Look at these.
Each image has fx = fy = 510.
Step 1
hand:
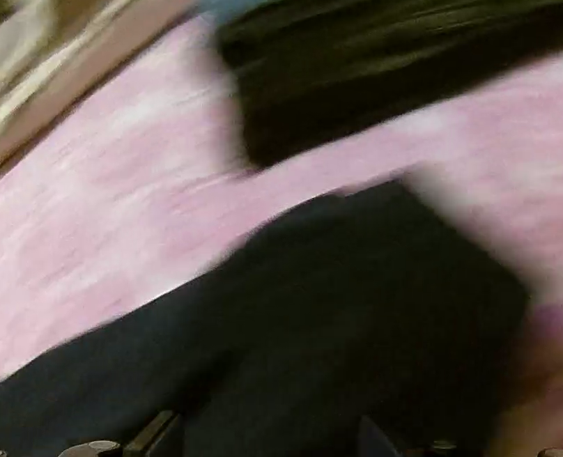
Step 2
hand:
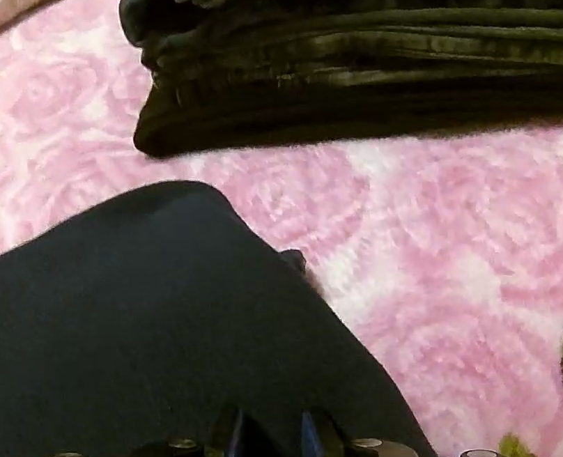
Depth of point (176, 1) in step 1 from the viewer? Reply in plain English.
The z-distance from the camera to point (176, 1) in step 1 is 58.6 centimetres.
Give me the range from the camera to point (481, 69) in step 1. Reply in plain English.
Point (481, 69) in step 1 lies at roughly 32.1 centimetres from the camera.
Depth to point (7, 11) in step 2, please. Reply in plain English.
Point (7, 11) in step 2 appears at a camera distance of 47.7 centimetres.
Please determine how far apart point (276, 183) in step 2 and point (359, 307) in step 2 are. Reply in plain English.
Between point (276, 183) in step 2 and point (359, 307) in step 2, the distance is 8.3 centimetres.
